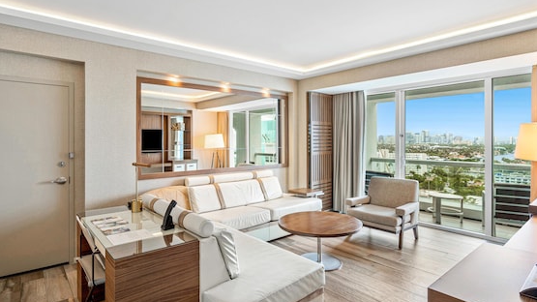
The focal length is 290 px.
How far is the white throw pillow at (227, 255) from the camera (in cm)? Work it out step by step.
Opposite edges: (218, 228), (237, 277)
Actual size ≈ 35.2 cm
Apparent size = √((237 - 218)² + (277 - 228)²) = 53 px
Distance from the camera = focal length · actual size / apparent size = 290 · 35.2 / 53 = 192.6 cm
